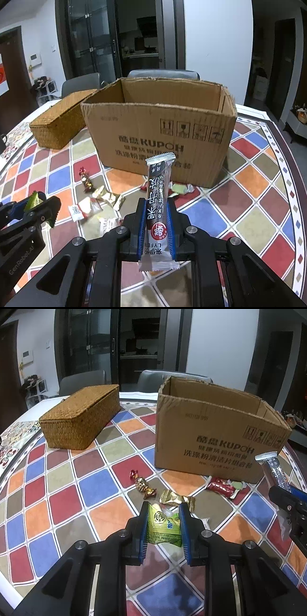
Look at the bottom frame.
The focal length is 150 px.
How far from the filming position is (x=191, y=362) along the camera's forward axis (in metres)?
1.045

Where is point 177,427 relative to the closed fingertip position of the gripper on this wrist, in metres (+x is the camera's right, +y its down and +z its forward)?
(0.025, -0.093, 0.082)

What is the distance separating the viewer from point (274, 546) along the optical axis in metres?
0.157

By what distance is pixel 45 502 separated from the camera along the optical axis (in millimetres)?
223

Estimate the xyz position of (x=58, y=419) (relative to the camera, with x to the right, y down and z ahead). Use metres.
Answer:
(-0.223, -0.102, 0.273)

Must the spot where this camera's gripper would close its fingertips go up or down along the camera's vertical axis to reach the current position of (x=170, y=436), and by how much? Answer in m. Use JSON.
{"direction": "up", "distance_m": 0.083}

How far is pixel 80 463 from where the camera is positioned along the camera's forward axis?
0.300 metres

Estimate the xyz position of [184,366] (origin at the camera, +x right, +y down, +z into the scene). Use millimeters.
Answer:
(259, -873, 1089)

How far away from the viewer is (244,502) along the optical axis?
229 millimetres

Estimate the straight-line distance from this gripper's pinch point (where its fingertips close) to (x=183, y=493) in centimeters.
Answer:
12.8

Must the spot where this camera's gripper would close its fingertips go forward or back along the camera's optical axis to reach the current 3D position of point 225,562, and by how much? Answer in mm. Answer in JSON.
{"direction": "back", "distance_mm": 80}

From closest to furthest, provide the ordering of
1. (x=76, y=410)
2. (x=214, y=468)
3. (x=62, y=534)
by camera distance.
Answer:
1. (x=62, y=534)
2. (x=214, y=468)
3. (x=76, y=410)

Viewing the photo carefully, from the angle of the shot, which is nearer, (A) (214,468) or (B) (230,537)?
(B) (230,537)

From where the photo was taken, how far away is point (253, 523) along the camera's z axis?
19.7cm

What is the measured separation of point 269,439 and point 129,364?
3.478m

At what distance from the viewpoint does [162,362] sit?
1.285m

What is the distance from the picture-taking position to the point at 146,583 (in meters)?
0.143

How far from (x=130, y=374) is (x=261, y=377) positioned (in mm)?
3033

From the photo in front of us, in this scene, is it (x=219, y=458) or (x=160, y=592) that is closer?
(x=160, y=592)

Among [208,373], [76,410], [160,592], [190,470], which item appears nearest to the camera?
[160,592]

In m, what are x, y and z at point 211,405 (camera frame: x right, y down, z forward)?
(0.076, -0.077, 0.171)

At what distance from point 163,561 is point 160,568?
12mm

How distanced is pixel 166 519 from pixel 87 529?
0.533 feet

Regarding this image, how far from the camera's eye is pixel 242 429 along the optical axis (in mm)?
181

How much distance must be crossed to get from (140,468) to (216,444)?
0.502 feet

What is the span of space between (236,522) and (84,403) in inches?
16.89

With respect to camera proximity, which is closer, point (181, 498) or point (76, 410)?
point (181, 498)
